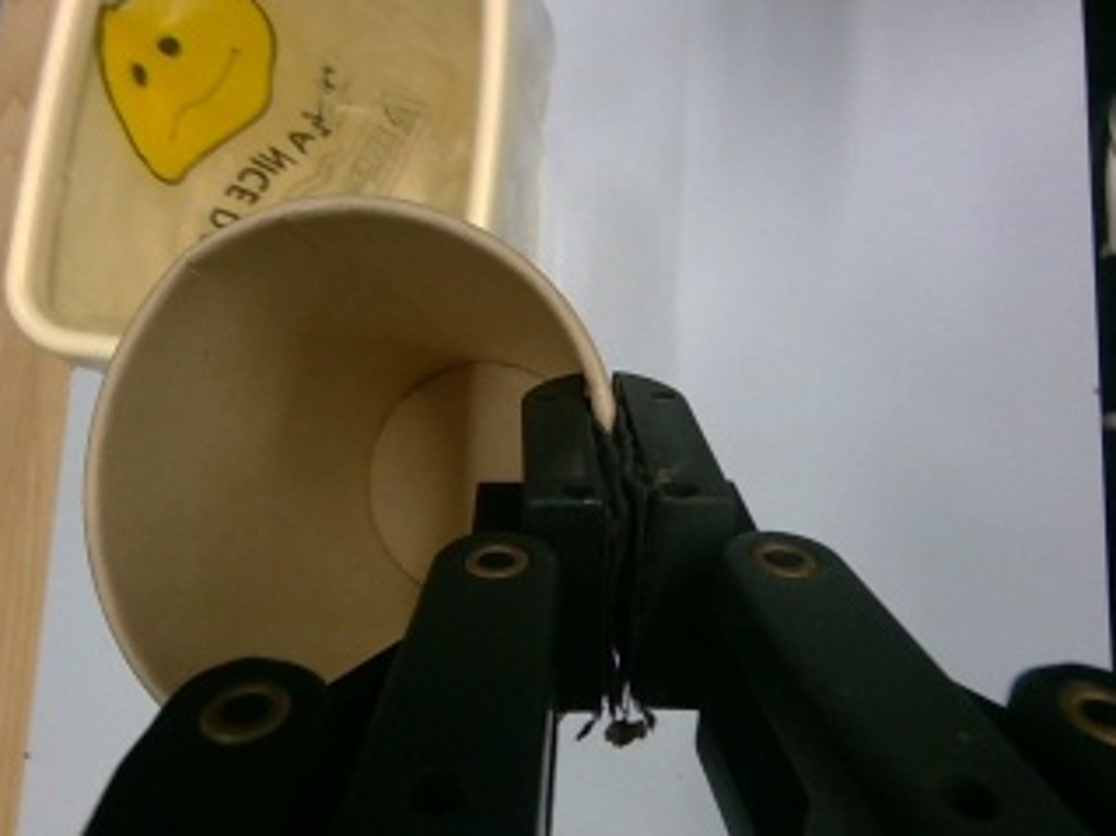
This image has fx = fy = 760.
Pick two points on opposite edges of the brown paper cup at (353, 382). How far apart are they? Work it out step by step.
Real span ≈ 7.6 cm
Opposite edges: (113, 627), (495, 238)
Span in the image = √((495 - 113)² + (627 - 238)²) = 545 px
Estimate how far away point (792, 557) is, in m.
0.077
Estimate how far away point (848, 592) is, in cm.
7.0
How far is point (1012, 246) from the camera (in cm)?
34.6
